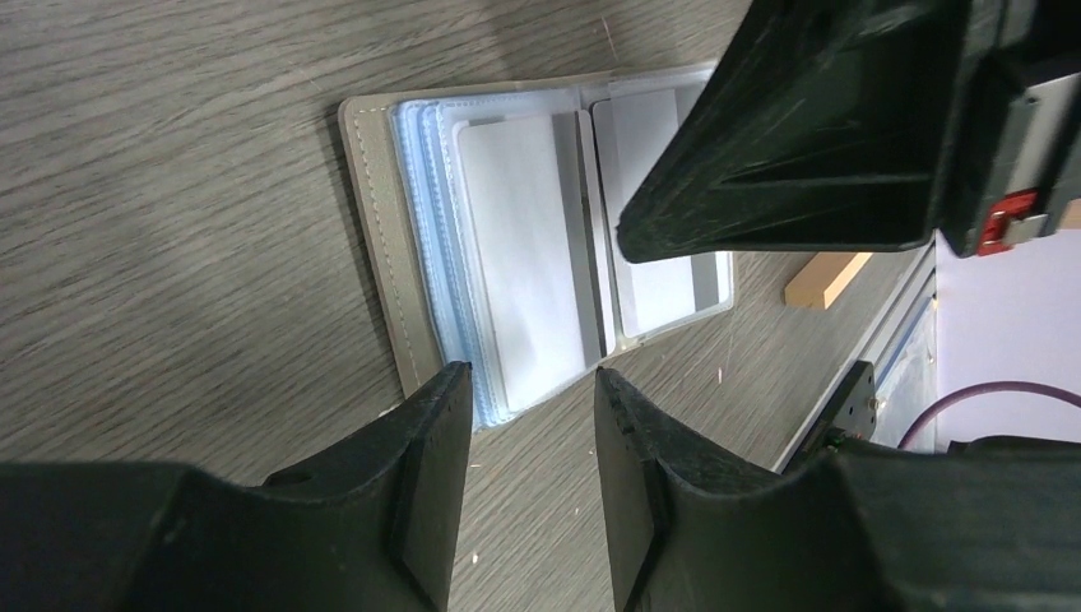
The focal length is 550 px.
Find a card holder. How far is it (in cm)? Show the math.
Location: (511, 168)
Opposite edges: (524, 84), (558, 392)
Size in pixels = √((558 − 524)² + (392 − 84)²) = 310 px
Real size ≈ 9.6 cm
Depth = focal length × real size ÷ size in pixels = 550 × 9.6 ÷ 310 = 17.0 cm
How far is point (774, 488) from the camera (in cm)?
4.2
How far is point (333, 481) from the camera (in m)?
0.071
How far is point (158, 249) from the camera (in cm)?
11.5
